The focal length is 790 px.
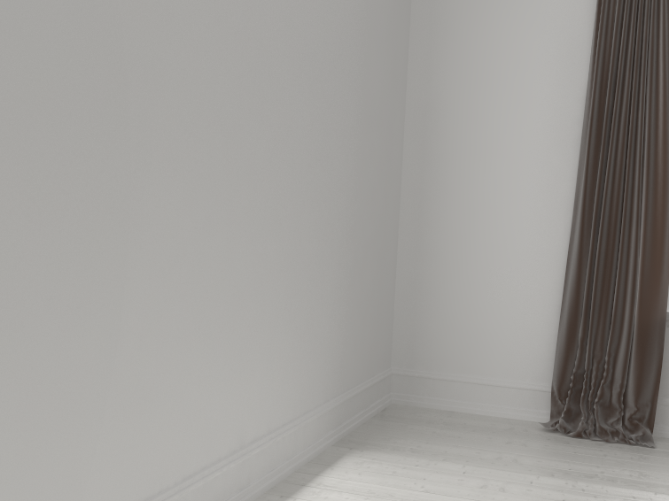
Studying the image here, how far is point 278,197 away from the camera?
301cm

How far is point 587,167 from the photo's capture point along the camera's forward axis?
408cm

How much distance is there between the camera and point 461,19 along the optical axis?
4.43 meters

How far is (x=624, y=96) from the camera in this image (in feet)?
13.2

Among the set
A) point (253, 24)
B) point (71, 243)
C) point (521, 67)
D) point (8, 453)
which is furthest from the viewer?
point (521, 67)

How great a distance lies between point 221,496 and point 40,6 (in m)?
1.68

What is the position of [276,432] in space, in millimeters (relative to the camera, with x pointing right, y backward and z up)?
(-227, -3104, -721)

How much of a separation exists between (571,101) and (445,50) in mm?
774

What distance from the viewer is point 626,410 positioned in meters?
4.01

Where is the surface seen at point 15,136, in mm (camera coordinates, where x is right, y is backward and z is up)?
(-686, -1744, 244)

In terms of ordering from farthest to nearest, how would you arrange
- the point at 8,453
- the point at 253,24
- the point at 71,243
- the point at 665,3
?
1. the point at 665,3
2. the point at 253,24
3. the point at 71,243
4. the point at 8,453

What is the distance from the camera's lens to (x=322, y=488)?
3071 mm

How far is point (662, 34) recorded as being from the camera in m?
3.95

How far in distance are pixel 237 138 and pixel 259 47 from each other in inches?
14.1

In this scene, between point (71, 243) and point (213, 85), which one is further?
point (213, 85)

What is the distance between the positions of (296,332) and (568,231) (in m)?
1.80

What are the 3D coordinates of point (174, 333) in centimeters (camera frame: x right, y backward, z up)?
(-48, -238, -25)

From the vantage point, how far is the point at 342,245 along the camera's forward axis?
3.70 meters

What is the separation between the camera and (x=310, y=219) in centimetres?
332

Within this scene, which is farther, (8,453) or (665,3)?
(665,3)

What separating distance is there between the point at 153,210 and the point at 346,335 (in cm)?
178

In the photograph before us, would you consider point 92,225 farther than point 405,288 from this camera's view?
No

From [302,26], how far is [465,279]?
6.21 feet
